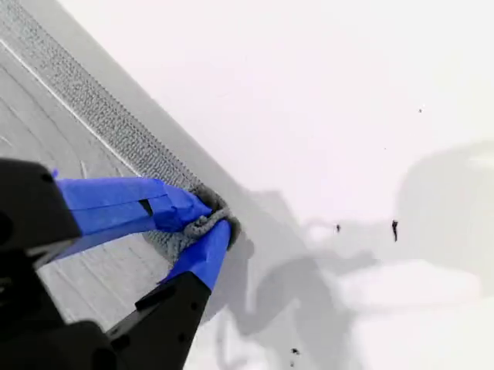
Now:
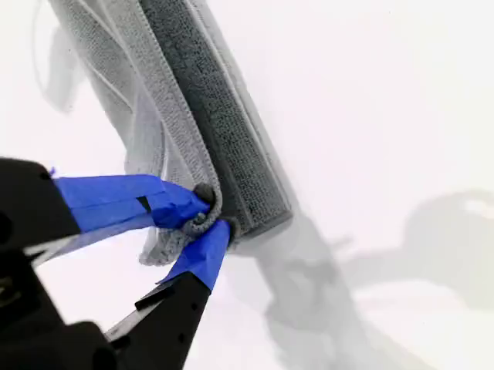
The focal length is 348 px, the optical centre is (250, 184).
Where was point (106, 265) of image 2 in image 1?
out of view
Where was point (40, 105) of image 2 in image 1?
out of view
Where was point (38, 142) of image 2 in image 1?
out of view
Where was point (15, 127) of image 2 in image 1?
out of view
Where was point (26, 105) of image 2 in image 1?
out of view
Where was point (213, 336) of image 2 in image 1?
out of view
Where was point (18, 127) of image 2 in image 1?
out of view
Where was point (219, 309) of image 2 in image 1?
out of view
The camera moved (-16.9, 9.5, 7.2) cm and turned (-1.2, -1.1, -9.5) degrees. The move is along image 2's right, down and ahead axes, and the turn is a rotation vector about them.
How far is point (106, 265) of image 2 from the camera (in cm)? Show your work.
Same point in image 1: out of view, so can't triangulate
Estimated depth ≈ 29.2 cm
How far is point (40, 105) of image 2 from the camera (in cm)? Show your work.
Same point in image 1: out of view, so can't triangulate
Estimated depth ≈ 30.6 cm
